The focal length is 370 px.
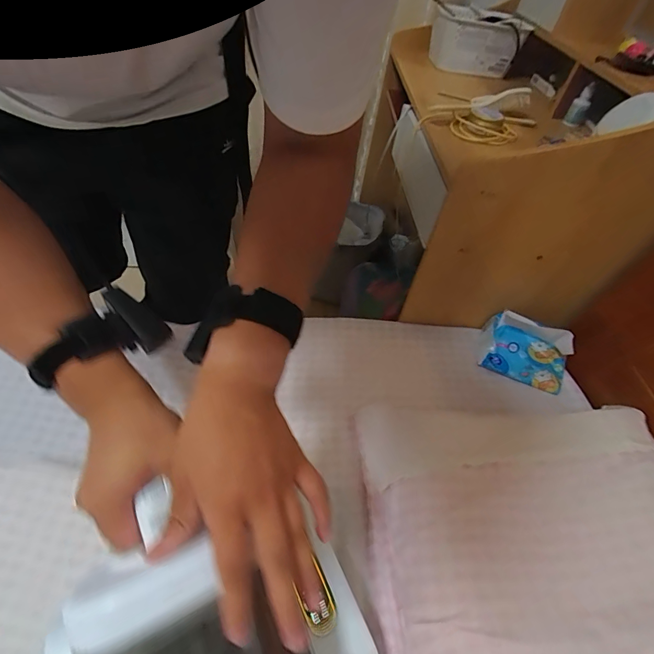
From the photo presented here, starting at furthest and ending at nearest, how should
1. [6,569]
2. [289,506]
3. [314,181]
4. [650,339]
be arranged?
[650,339], [6,569], [314,181], [289,506]

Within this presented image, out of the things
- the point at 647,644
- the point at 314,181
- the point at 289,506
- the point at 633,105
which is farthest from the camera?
the point at 633,105

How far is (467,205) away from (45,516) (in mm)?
655

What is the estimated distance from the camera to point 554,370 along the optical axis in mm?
595

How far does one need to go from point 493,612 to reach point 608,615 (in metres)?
0.11

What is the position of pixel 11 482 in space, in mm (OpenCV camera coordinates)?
(-388, 191, 459)

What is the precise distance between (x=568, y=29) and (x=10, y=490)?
1.21 metres

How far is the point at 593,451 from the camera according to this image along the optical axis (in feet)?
1.45

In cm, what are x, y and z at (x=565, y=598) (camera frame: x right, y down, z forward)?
(23.6, 26.8, 36.7)

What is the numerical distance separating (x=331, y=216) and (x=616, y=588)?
0.45m

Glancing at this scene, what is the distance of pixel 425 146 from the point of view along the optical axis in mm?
597

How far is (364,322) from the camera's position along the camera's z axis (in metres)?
0.67

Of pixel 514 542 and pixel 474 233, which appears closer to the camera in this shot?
pixel 514 542

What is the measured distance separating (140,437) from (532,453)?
437 millimetres

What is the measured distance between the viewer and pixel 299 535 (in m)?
0.26

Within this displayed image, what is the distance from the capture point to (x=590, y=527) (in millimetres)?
398

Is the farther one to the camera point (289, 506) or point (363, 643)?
point (363, 643)

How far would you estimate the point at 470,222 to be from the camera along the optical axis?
507mm

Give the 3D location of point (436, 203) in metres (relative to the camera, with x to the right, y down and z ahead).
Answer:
(0.160, -0.181, 0.538)

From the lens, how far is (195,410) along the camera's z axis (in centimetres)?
26.2

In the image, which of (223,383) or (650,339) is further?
(650,339)

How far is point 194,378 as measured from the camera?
0.41 m

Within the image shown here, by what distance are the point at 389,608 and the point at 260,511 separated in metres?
0.28
